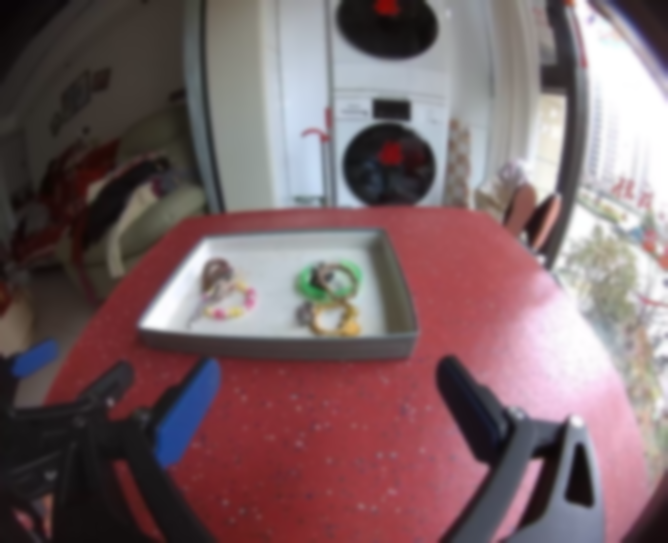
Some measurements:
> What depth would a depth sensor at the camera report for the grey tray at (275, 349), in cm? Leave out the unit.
22.4
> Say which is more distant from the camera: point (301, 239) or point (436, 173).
point (436, 173)
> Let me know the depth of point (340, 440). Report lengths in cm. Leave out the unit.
17.3
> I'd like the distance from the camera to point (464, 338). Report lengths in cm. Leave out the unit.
24.6
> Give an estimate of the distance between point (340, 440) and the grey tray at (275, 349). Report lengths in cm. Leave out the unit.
9.8
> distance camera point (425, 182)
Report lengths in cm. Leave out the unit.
123.9
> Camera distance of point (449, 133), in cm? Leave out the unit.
110.3
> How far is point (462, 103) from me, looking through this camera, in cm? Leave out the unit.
105.1
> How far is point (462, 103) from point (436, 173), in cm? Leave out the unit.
51.3
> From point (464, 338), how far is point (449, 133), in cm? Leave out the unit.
133.5
